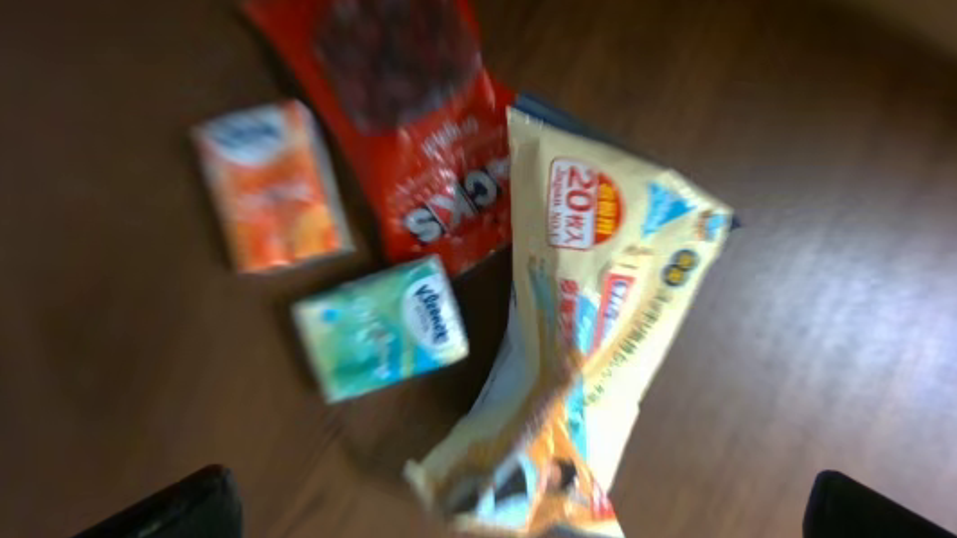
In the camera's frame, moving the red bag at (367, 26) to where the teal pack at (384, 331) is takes 0.9 cm right, 15.9 cm down and 0.0 cm forward.
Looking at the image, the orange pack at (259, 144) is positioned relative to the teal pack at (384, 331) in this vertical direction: up.
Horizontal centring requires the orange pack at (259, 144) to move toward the right.
